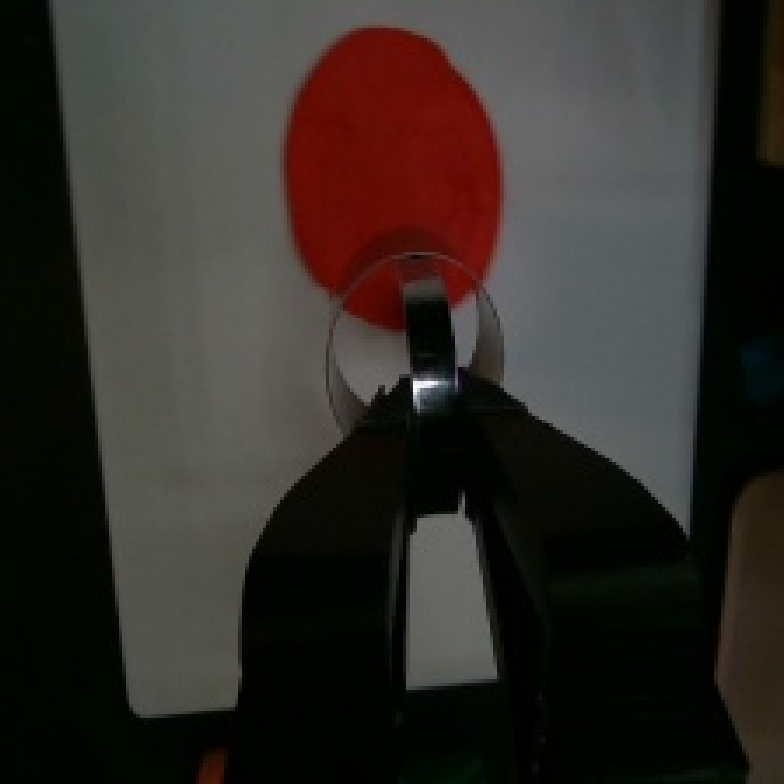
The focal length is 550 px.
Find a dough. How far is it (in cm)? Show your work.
Position in the image: (397, 159)
Edges: (284, 154), (500, 172)
Span in pixels = sqrt((500 - 284)^2 + (172 - 154)^2) = 217 px
Real span: about 9.0 cm
Distance from the camera = focal length * real span / span in pixels = 550 * 9.0 / 217 = 22.8 cm
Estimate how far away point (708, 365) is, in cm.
25.3
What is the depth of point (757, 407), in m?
0.258
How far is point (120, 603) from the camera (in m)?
0.248
